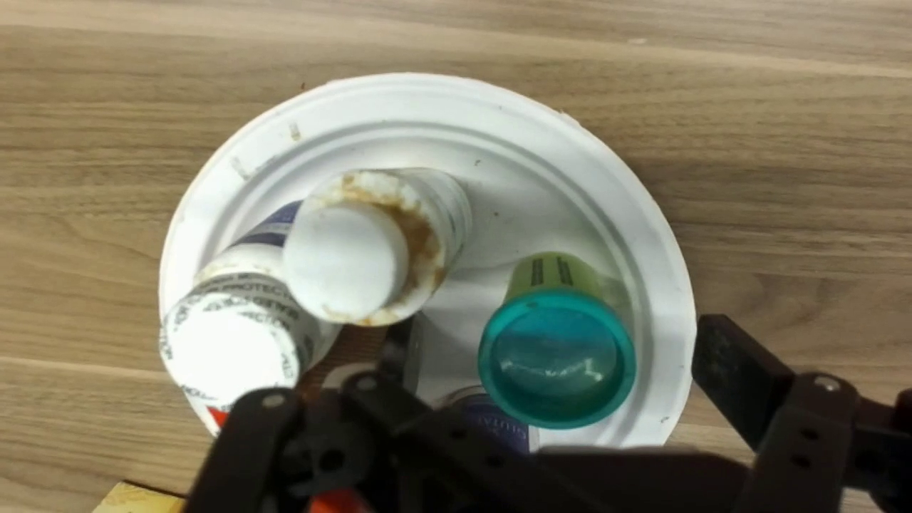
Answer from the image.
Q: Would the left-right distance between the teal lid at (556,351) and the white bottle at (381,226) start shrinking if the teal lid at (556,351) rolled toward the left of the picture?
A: yes
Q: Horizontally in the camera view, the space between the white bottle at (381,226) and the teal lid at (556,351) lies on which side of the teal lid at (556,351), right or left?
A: left
